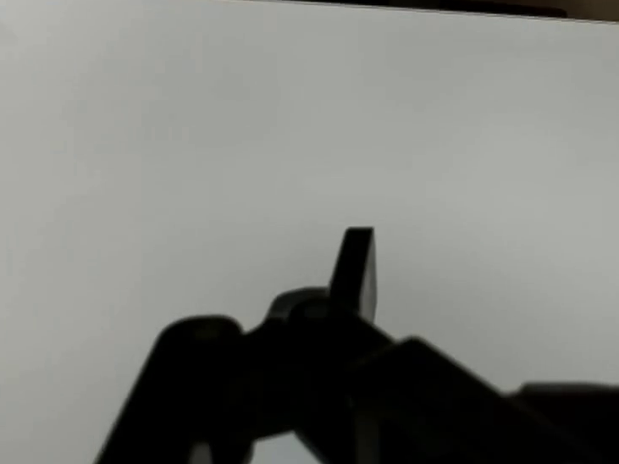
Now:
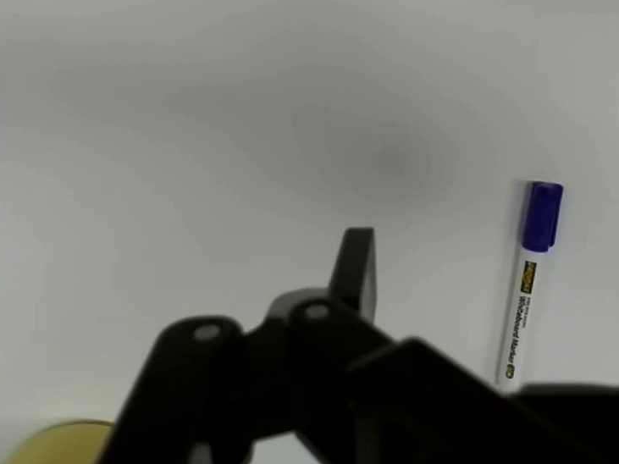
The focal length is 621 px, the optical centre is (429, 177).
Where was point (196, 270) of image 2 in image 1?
[583, 345]
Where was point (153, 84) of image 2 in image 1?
[548, 225]
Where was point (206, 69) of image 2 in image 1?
[577, 210]
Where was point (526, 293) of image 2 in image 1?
out of view
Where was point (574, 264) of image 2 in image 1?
out of view
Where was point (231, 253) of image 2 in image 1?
[604, 330]
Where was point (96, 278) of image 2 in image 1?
[523, 358]
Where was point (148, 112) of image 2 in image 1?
[547, 243]
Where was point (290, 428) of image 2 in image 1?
on the gripper
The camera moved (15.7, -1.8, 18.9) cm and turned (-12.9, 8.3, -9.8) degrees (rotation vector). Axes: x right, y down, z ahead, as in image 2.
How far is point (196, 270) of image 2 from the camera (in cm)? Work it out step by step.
Same point in image 1: (583, 345)
Lens distortion: small
Corrected for the turn = (583, 345) rotated by (12.9, -8.3, 9.8) degrees = (469, 214)
Disparity in x = 469 - 196 = 273 px
Pixels from centre = 469 - 429 = 40 px
Depth = (focal length × move right - pixels from centre × move ahead) / disparity = (621 × 15.7 - 40 × 18.9) / 273 = (9749.7 - 756) / 273 = 8993.7 / 273 = 32.9 cm
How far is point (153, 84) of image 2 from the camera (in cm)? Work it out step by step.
Same point in image 1: (548, 225)
Lens distortion: small
Corrected for the turn = (548, 225) rotated by (12.9, -8.3, 9.8) degrees = (459, 97)
Disparity in x = 459 - 153 = 306 px
Pixels from centre = 459 - 429 = 30 px
Depth = (focal length × move right - pixels from centre × move ahead) / disparity = (621 × 15.7 - 30 × 18.9) / 306 = (9749.7 - 567) / 306 = 9182.7 / 306 = 30.0 cm
